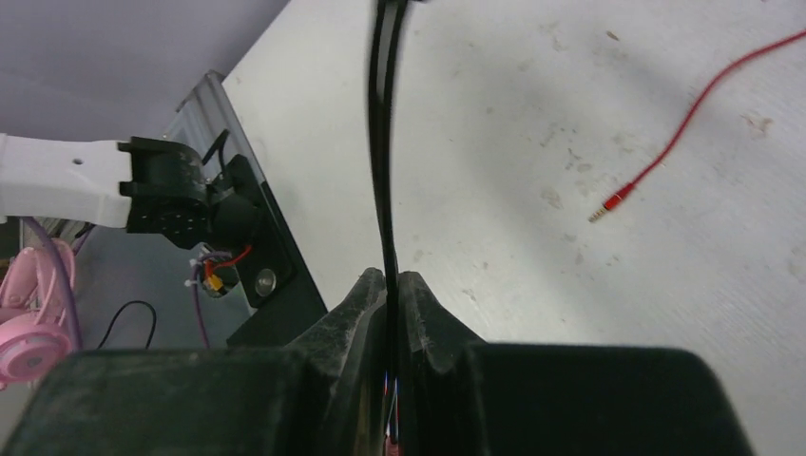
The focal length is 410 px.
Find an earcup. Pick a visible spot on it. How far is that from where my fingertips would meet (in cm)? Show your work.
Where the fingertips would meet: at (391, 278), depth ~ 14.9 cm
Earcup: at (34, 344), depth ~ 56.9 cm
Ahead = object depth - fingertip depth = 56.9 - 14.9 = 42.0 cm
Right of the fingertips ~ -50.7 cm
Down from the fingertips ~ 14.5 cm
Straight-line distance = sqrt(ahead**2 + right**2 + down**2) = sqrt(42.0**2 + (-50.7)**2 + 14.5**2) = 67.4 cm
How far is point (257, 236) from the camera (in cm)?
47.2
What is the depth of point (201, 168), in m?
0.414
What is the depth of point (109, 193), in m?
0.340
